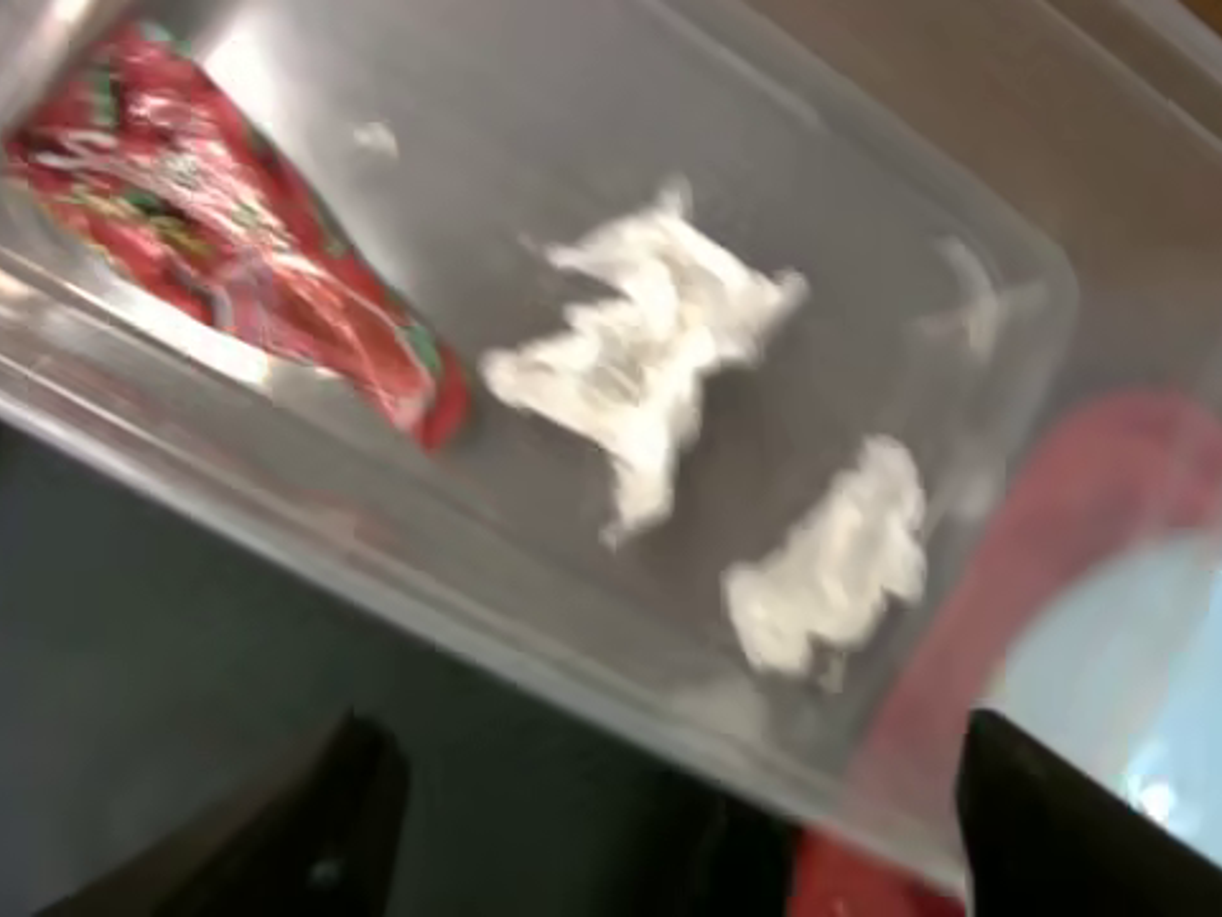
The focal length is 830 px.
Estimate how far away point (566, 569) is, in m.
0.249
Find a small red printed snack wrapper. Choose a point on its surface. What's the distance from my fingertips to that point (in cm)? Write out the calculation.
Where the fingertips would meet: at (671, 753), depth ~ 9.5 cm
Small red printed snack wrapper: at (151, 169), depth ~ 22.1 cm
Ahead = object depth - fingertip depth = 22.1 - 9.5 = 12.6 cm
Right of the fingertips ~ -14.2 cm
Down from the fingertips ~ -11.3 cm
Distance = sqrt(ahead**2 + right**2 + down**2) = sqrt(12.6**2 + (-14.2)**2 + (-11.3)**2) = 22.1 cm
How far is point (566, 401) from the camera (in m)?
0.237
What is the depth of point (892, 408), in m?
0.268
